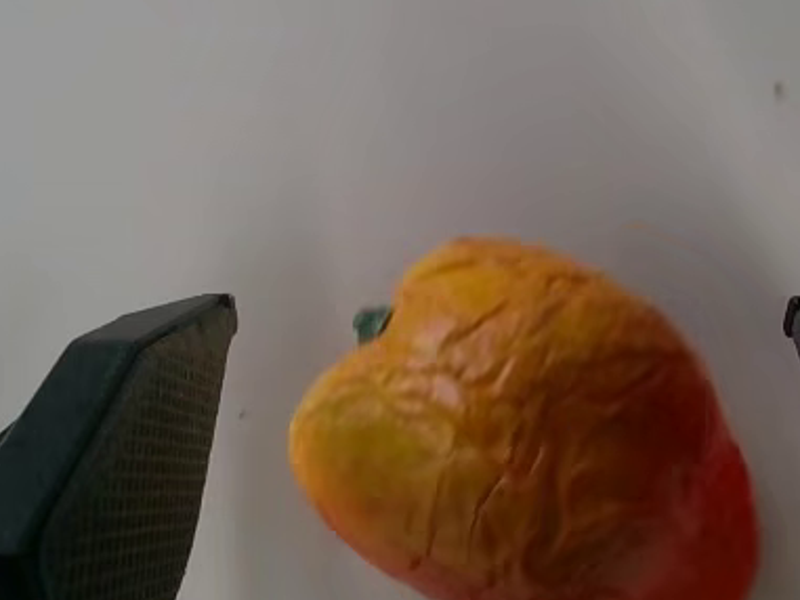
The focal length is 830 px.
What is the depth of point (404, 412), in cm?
10.3
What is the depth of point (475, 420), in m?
0.099
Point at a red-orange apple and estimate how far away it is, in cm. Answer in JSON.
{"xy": [530, 473], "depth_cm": 9.7}
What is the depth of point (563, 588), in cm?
9.7
